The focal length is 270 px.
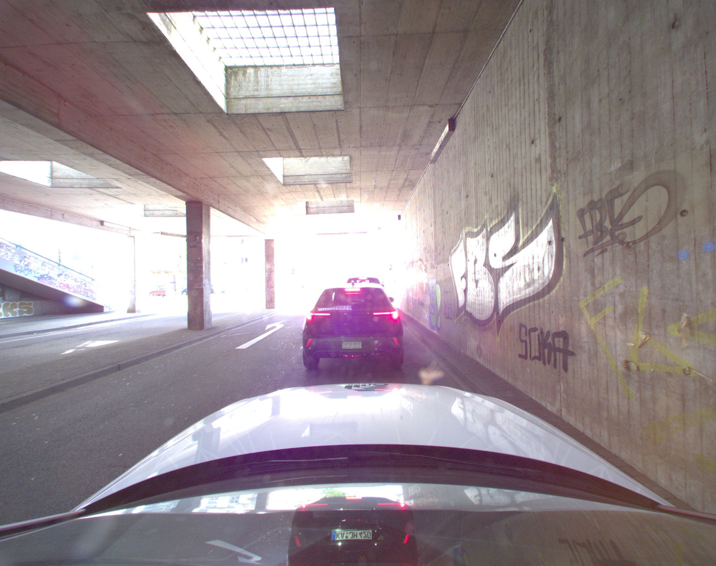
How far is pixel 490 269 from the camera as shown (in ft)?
13.9

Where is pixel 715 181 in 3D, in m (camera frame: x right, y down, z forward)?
(2.03, -0.57, 1.55)

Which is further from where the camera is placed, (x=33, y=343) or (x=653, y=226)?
(x=33, y=343)

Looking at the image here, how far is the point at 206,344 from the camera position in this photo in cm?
687

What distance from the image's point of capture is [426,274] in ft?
27.5

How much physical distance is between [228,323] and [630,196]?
10.6 meters

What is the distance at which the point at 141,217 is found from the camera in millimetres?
12816

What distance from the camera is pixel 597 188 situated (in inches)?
91.5

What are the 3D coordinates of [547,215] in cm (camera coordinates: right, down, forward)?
(203, -72, 294)

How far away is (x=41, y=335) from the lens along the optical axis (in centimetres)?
938

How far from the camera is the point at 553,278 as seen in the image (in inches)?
111

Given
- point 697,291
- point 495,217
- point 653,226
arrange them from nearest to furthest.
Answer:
1. point 697,291
2. point 653,226
3. point 495,217

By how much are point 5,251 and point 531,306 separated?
18.9 metres

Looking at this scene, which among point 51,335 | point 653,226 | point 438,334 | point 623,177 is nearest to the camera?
point 653,226

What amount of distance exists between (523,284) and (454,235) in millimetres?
2666

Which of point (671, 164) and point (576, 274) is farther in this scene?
point (576, 274)

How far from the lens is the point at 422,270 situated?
895 cm

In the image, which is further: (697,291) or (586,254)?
(586,254)

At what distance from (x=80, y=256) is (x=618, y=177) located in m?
23.6

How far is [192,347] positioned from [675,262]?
7.95m

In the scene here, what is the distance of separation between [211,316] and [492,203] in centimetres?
884

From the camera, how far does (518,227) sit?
136 inches

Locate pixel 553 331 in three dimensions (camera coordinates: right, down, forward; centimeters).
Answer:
(203, 53, 286)
